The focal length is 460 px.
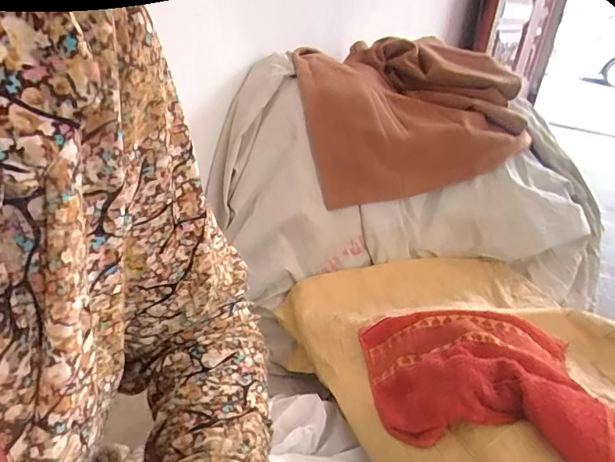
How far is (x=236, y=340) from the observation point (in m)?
0.304

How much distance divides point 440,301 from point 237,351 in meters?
0.627

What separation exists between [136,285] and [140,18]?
0.144 meters

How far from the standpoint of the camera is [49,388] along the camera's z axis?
18.8 cm

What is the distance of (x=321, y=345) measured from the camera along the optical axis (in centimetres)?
71.7

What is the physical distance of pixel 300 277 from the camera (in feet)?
2.946

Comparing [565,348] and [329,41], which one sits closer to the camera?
[565,348]

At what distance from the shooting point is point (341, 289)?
0.870 metres

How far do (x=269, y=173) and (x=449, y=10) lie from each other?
4.910 feet

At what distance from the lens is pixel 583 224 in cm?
105.2

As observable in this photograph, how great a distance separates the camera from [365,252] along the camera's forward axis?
0.930 meters

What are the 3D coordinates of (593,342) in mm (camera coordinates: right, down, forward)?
(411, 161, 655)

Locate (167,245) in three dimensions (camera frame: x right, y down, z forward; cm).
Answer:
(-8.2, 0.8, 26.7)

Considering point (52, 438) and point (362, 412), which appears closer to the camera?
point (52, 438)

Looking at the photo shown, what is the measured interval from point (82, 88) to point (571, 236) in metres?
1.084

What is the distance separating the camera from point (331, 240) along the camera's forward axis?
2.967ft

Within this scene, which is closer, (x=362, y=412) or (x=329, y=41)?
(x=362, y=412)

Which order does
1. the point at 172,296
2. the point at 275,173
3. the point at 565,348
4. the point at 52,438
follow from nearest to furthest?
the point at 52,438, the point at 172,296, the point at 565,348, the point at 275,173

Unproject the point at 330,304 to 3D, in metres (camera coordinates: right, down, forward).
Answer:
(0.041, 0.132, 0.816)

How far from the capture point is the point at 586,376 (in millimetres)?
601

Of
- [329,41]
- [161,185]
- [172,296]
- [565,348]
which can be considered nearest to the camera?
[161,185]

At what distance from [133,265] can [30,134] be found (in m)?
0.120

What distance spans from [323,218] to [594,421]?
0.557m
